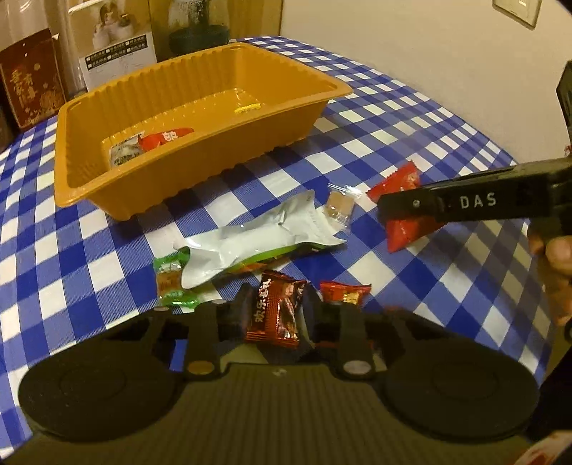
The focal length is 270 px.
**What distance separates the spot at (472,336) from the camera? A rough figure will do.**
6 in

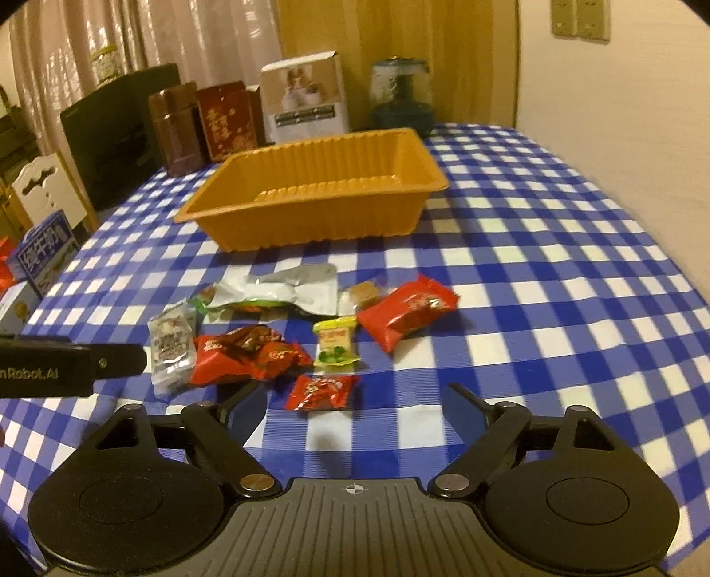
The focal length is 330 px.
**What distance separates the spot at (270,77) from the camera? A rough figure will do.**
18 in

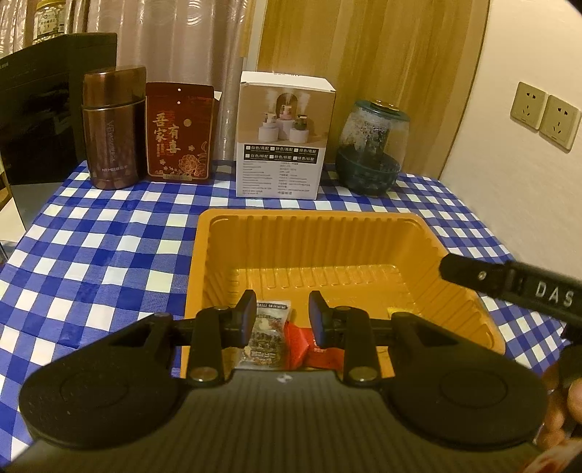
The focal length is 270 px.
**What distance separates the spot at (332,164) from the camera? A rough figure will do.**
22 in

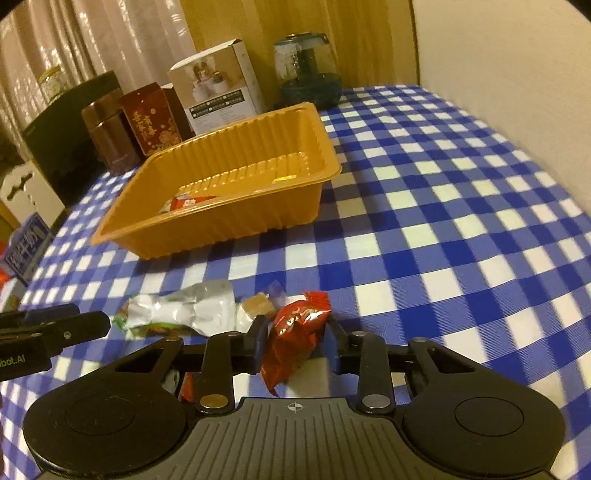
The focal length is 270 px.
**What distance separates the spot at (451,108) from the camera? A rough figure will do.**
16 in

